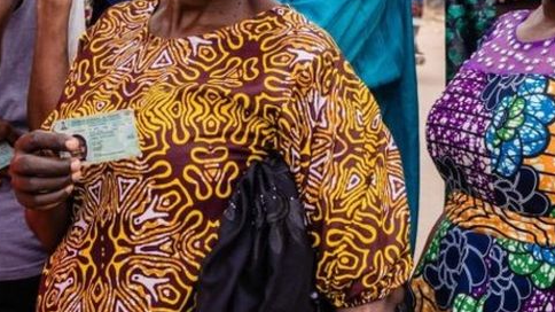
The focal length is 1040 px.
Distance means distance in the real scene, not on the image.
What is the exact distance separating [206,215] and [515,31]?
0.78 metres

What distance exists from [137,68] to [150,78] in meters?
0.06

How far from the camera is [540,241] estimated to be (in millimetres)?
1918

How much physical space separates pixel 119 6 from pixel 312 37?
0.54m

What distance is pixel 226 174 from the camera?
1816mm

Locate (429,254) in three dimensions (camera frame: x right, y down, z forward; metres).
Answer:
(0.31, 0.20, 2.19)

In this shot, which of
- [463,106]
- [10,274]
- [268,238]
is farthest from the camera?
[10,274]

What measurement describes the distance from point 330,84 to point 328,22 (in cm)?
87

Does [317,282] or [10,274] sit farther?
[10,274]

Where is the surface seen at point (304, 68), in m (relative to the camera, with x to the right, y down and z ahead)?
(0.05, -0.15, 1.81)

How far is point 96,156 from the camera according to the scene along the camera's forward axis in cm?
179

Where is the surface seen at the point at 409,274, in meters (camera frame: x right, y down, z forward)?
(0.23, 0.21, 1.86)

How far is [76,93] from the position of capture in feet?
6.74

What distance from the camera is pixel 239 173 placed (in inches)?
71.6

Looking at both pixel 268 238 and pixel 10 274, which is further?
pixel 10 274

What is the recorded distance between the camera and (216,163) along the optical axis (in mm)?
1813

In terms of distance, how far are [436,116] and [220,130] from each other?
0.53 meters

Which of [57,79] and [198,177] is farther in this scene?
[57,79]

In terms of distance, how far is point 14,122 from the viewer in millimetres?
2877

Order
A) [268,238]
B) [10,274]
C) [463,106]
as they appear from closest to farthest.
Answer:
[268,238]
[463,106]
[10,274]

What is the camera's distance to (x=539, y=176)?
189cm

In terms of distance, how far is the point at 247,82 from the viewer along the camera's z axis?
1.82 meters

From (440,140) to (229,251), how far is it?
1.91 feet
